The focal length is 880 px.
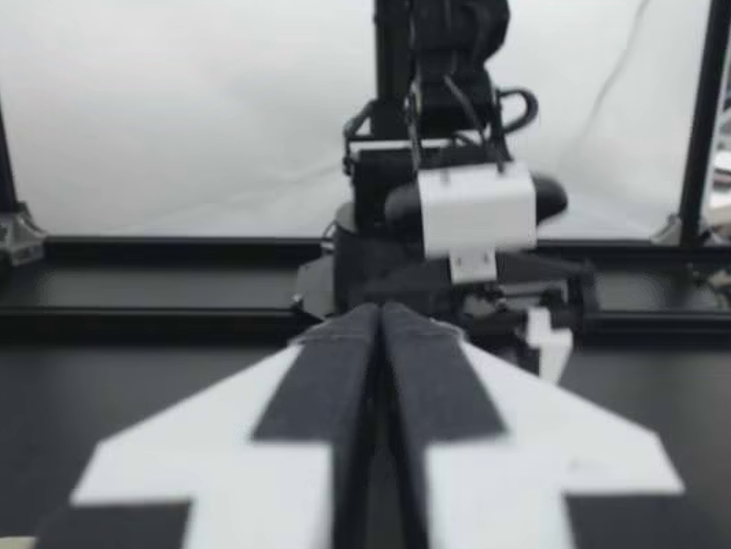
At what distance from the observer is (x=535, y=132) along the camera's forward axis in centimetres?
96.9

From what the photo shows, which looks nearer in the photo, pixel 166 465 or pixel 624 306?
pixel 166 465

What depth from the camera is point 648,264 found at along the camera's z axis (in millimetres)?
887

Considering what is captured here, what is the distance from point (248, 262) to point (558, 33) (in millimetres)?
404

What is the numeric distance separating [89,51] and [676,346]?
2.054 feet

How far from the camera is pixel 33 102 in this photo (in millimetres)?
893

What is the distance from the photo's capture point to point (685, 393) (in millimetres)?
679

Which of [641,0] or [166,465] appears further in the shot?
[641,0]

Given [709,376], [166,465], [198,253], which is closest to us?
[166,465]

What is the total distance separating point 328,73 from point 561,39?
249 millimetres

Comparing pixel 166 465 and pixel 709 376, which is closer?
pixel 166 465

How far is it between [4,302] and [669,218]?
0.67 metres

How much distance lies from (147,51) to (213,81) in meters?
0.07

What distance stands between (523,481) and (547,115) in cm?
93.6

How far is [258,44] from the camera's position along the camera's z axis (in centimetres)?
90.1

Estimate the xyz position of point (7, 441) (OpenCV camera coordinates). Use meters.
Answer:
(-0.257, 0.120, 0.633)

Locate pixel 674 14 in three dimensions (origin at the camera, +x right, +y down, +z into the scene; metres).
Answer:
(0.310, -0.262, 0.873)

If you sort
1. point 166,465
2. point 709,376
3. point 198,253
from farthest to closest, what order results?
point 198,253, point 709,376, point 166,465

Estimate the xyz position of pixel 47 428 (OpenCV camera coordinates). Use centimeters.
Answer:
(-23.3, 11.3, 64.5)

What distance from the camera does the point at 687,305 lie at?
80.9 cm

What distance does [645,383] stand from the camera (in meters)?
0.69

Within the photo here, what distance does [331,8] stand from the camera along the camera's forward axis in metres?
0.90

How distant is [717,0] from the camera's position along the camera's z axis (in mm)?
834
